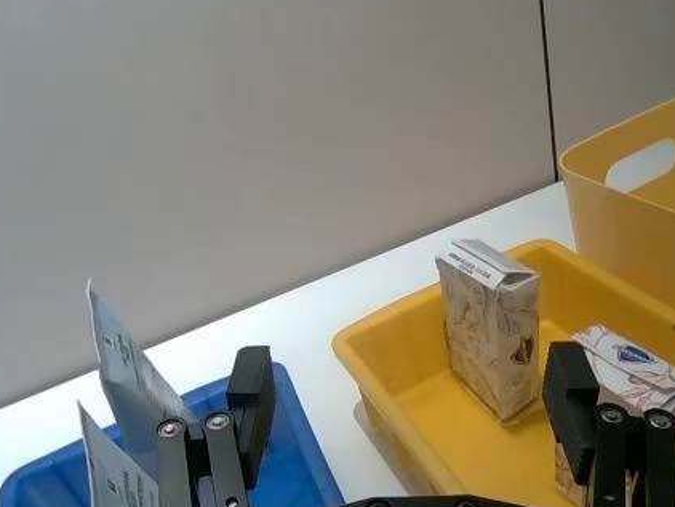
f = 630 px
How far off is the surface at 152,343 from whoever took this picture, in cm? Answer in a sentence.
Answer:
The picture puts the surface at 152,343 at a depth of 59.5 cm.
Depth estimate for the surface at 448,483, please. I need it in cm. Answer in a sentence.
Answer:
Relative to the camera, the surface at 448,483 sits at a depth of 30.1 cm.
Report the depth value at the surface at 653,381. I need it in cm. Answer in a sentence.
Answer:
The camera is separated from the surface at 653,381 by 27.8 cm.
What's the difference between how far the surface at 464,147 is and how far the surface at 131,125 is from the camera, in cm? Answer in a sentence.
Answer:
The depth of the surface at 464,147 exceeds that of the surface at 131,125 by 13.6 cm.
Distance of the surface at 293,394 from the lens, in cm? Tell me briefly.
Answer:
The depth of the surface at 293,394 is 38.8 cm.
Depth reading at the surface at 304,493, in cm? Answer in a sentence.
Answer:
The picture puts the surface at 304,493 at a depth of 40.8 cm.
